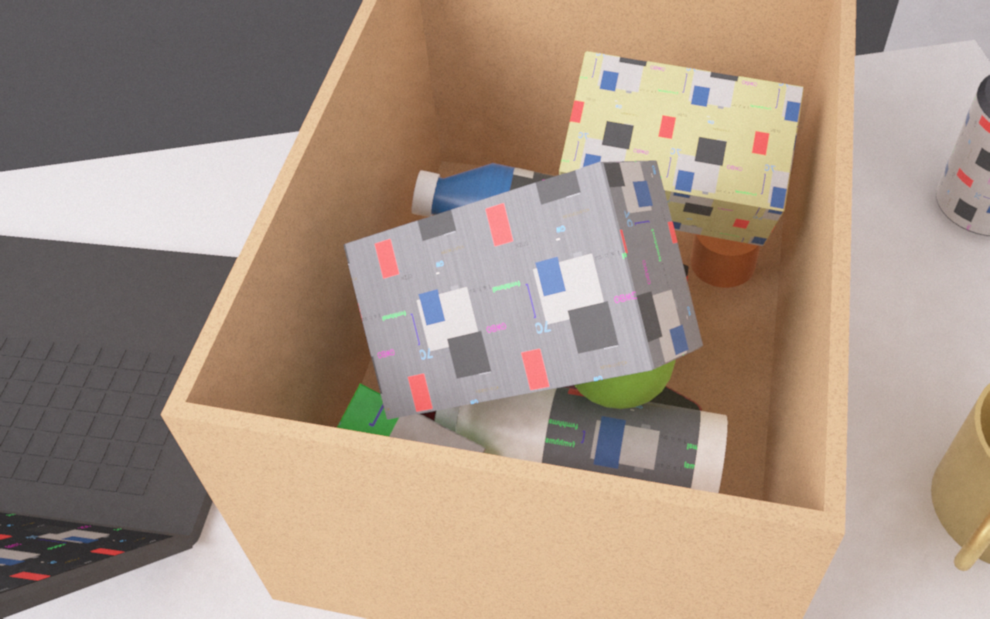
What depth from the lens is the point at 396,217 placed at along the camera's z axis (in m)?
0.752

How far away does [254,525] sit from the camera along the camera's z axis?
544mm

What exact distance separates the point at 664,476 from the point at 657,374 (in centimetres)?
6.0

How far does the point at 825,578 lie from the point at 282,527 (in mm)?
331

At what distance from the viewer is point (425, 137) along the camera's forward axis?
2.619 ft

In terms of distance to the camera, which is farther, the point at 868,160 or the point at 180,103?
the point at 180,103

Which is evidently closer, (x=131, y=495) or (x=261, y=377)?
(x=261, y=377)

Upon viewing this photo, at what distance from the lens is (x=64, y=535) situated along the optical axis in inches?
23.95

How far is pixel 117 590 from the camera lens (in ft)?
2.116

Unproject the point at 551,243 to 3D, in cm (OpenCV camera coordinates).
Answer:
(2.7, -3.1, 47.6)

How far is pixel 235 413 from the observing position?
1.507 feet

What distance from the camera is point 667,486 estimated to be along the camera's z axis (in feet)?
1.394

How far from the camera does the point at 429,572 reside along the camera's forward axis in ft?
1.775

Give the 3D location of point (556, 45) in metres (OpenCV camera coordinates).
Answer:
(0.045, -0.192, 0.737)

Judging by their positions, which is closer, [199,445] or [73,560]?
[199,445]

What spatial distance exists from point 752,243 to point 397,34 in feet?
0.908

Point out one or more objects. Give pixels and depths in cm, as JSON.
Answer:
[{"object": "box", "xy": [526, 291], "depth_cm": 48.7}]

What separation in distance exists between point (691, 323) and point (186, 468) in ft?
1.206
